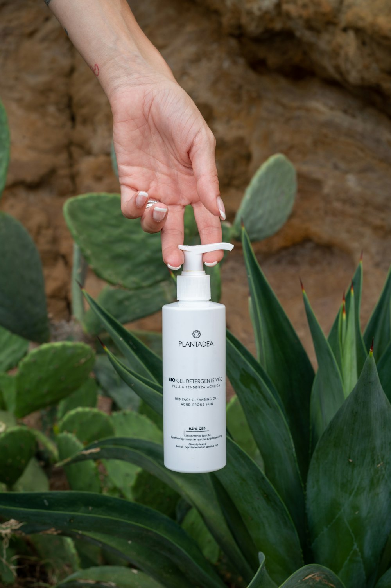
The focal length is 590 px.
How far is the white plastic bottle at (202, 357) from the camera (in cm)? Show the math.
Edges: (199, 245), (192, 473)
Real span ≈ 23.1 cm
Apparent span = √((199 − 192)² + (473 − 245)²) = 228 px
Depth = focal length × real span ÷ apparent span = 590 × 23.1 ÷ 228 = 59.8 cm
